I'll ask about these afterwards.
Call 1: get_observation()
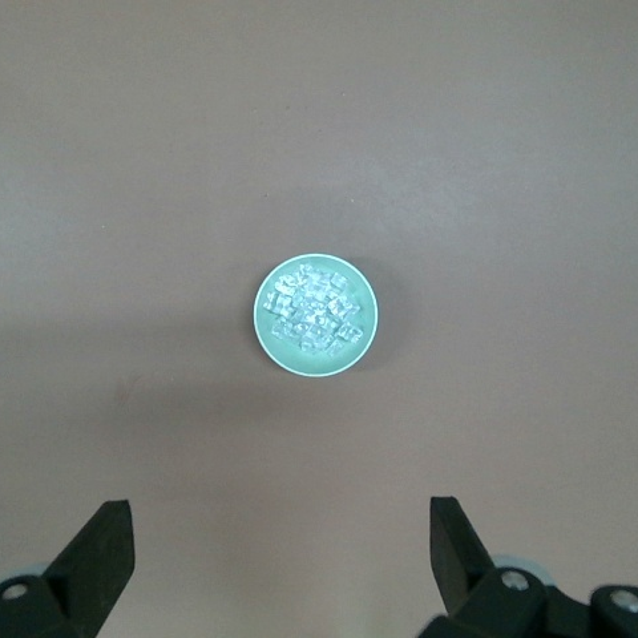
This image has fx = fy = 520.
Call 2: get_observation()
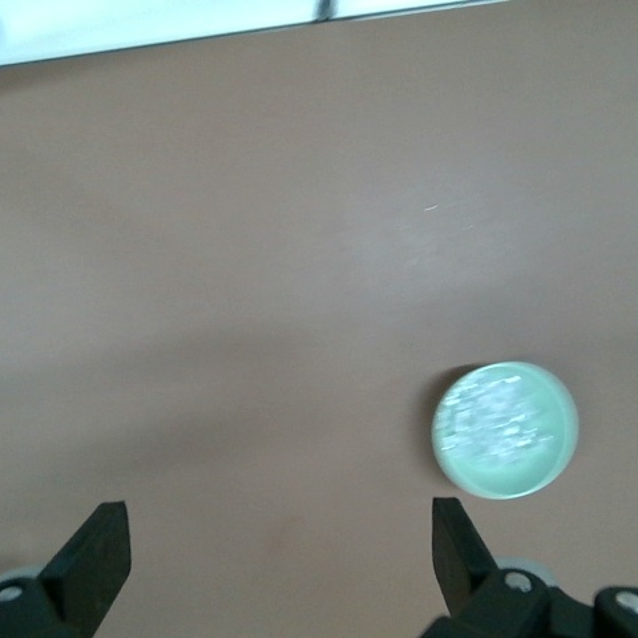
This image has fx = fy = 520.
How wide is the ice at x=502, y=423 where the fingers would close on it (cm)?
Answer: 9.5 cm
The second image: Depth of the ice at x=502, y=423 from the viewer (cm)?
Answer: 52.8 cm
